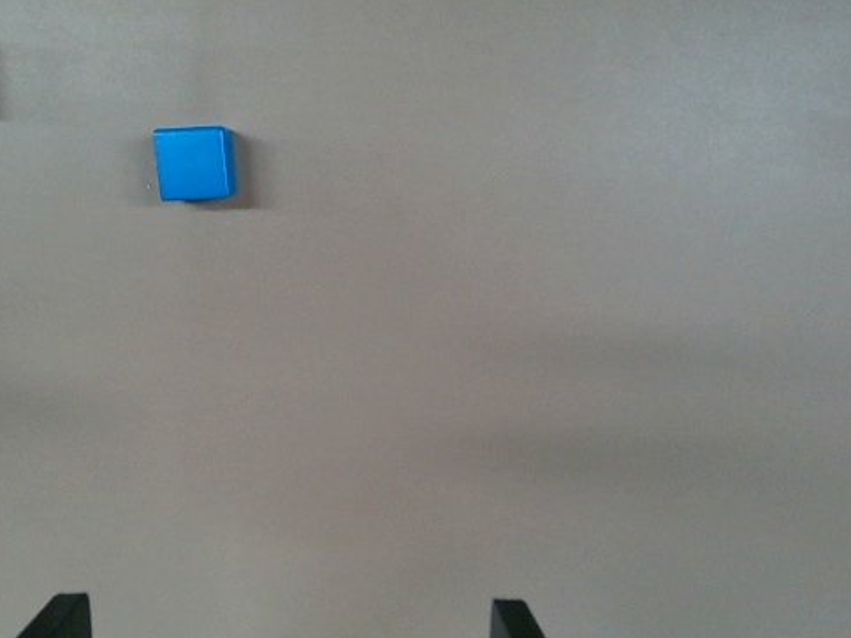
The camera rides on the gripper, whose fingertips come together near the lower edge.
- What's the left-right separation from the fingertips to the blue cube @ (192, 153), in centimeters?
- 9.3 cm to the left.
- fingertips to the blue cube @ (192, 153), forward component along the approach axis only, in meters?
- 0.341 m.
